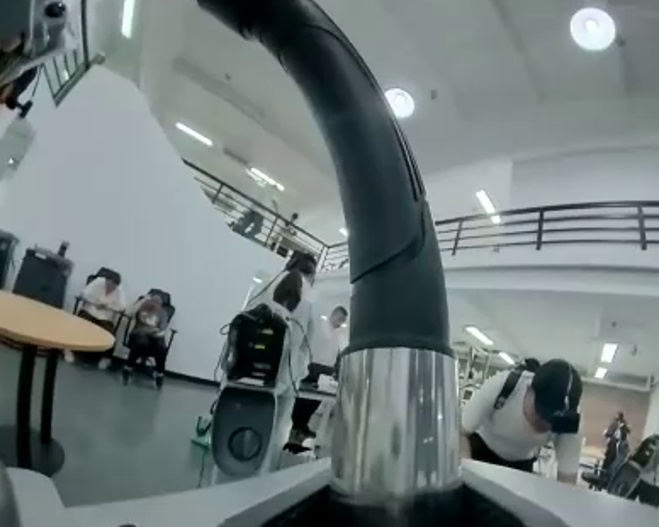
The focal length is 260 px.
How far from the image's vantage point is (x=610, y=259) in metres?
1.740

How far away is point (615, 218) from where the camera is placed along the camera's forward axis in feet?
6.640

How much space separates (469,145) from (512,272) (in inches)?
117.61

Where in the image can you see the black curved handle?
[357,148]

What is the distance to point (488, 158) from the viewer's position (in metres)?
4.263

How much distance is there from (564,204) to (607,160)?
44.46 inches

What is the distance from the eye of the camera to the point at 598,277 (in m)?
1.811

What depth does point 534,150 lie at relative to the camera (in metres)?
3.497

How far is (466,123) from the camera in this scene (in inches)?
167.95

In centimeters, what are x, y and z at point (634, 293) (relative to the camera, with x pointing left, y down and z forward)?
(-292.5, 6.4, 144.4)

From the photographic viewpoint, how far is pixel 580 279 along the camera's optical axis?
197.7 cm

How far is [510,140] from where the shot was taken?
380.1 centimetres

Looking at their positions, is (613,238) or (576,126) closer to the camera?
(613,238)

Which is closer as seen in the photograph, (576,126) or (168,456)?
(168,456)

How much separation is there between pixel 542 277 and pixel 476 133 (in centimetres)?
321.7

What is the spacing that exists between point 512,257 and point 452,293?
103.8 centimetres

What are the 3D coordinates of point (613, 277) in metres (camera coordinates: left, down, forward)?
(-2.851, -0.064, 1.676)
